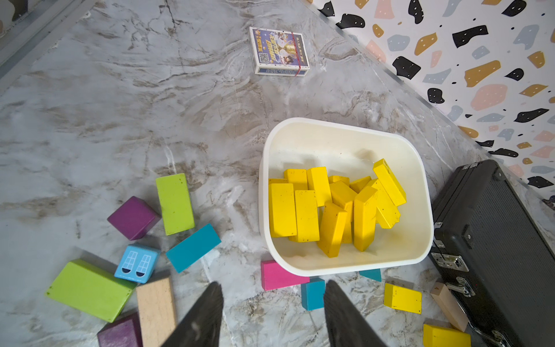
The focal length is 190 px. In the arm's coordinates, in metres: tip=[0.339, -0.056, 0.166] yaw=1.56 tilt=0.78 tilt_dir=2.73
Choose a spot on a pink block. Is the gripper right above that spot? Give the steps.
Pink block: pixel (276, 277)
Where the gripper would land: (229, 255)
Error right in the image ≈ 0.054 m
Error up in the image ≈ -0.024 m
Image right, in the arm's axes = (cos(yaw), sin(yaw)) = (cos(1.56), sin(1.56)) = (0.011, 1.000)
Image up, in the arm's axes = (-sin(yaw), cos(yaw)) = (-1.000, 0.011)
Move = error right * image right + error up * image up = 0.054 * (0.011, 1.000) + (-0.024) * (-1.000, 0.011) = (0.025, 0.054) m
Goal = tip + move = (0.339, -0.056) + (0.025, 0.054) = (0.364, -0.002) m
Distance to move = sqrt(0.025^2 + 0.054^2) = 0.060 m
Lined up (within 0.02 m)? 0.060 >= 0.02, so no
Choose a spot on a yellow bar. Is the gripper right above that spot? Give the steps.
Yellow bar: pixel (305, 197)
Where the gripper would land: (229, 255)
Error right in the image ≈ 0.083 m
Error up in the image ≈ 0.064 m
Image right, in the arm's axes = (cos(yaw), sin(yaw)) = (cos(1.56), sin(1.56)) = (0.011, 1.000)
Image up, in the arm's axes = (-sin(yaw), cos(yaw)) = (-1.000, 0.011)
Move = error right * image right + error up * image up = 0.083 * (0.011, 1.000) + 0.064 * (-1.000, 0.011) = (-0.063, 0.084) m
Goal = tip + move = (0.339, -0.056) + (-0.063, 0.084) = (0.276, 0.028) m
Distance to move = sqrt((-0.063)^2 + 0.084^2) = 0.105 m
Lined up (within 0.02 m)? 0.105 >= 0.02, so no
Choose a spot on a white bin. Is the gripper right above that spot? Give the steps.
White bin: pixel (305, 143)
Where the gripper would land: (229, 255)
Error right in the image ≈ 0.094 m
Error up in the image ≈ 0.136 m
Image right, in the arm's axes = (cos(yaw), sin(yaw)) = (cos(1.56), sin(1.56)) = (0.011, 1.000)
Image up, in the arm's axes = (-sin(yaw), cos(yaw)) = (-1.000, 0.011)
Move = error right * image right + error up * image up = 0.094 * (0.011, 1.000) + 0.136 * (-1.000, 0.011) = (-0.135, 0.095) m
Goal = tip + move = (0.339, -0.056) + (-0.135, 0.095) = (0.204, 0.039) m
Distance to move = sqrt((-0.135)^2 + 0.095^2) = 0.165 m
Lined up (within 0.02 m)? 0.165 >= 0.02, so no
